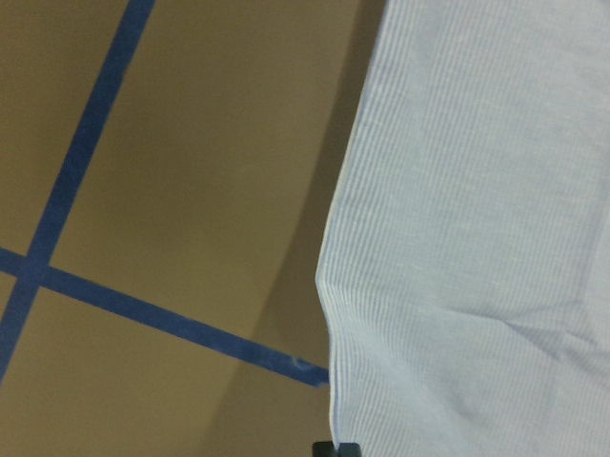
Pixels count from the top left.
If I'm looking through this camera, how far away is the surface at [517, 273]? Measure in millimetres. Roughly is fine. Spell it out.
two hundred two millimetres
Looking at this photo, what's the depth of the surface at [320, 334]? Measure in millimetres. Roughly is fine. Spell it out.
two hundred one millimetres
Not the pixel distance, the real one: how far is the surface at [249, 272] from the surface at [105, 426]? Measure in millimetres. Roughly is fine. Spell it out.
ninety-one millimetres
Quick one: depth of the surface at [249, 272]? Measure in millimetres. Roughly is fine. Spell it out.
one hundred ninety-seven millimetres
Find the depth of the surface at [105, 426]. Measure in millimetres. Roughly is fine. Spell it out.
one hundred ninety-three millimetres
